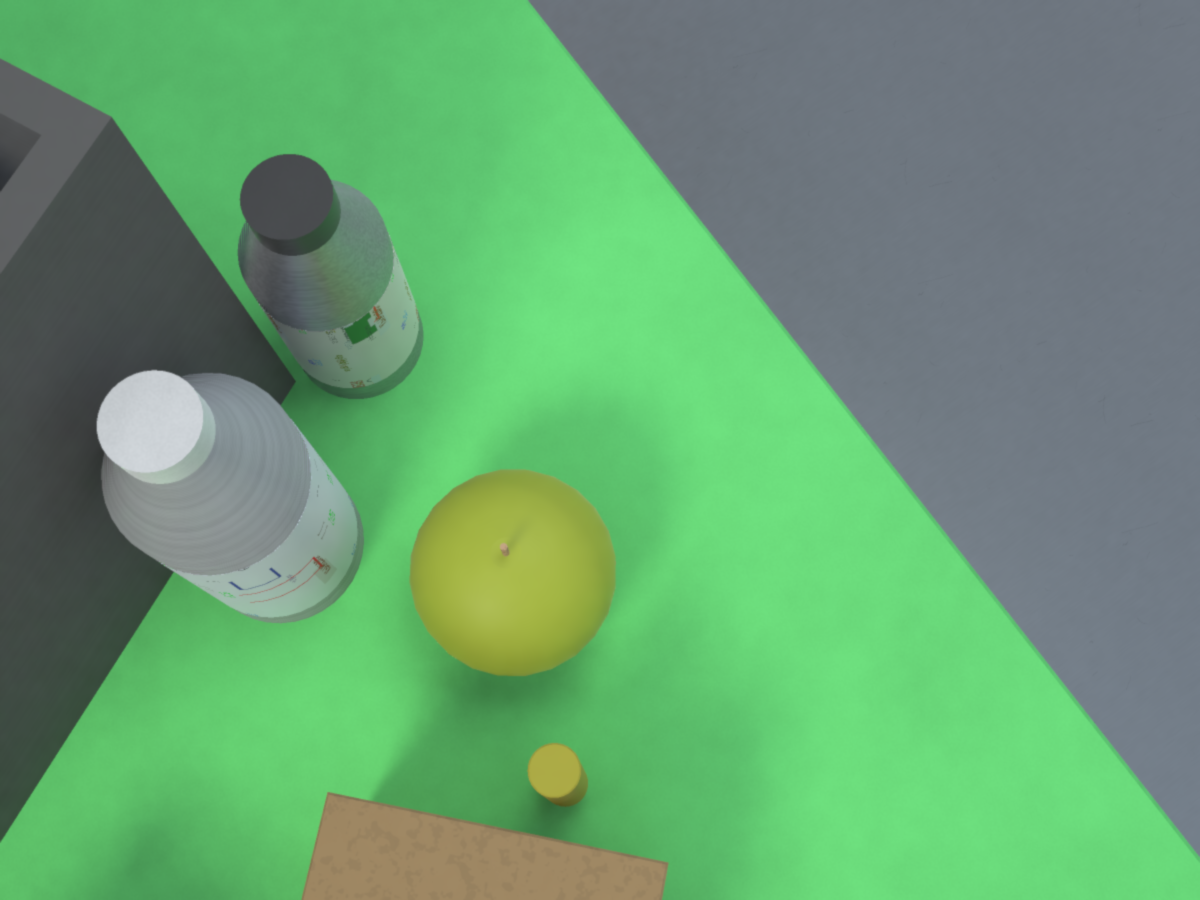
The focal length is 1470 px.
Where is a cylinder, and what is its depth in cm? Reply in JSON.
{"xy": [558, 774], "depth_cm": 46.5}
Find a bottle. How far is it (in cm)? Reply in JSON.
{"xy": [227, 493], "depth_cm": 43.9}
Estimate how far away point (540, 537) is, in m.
0.505
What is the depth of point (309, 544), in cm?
49.7
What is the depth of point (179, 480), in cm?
42.8
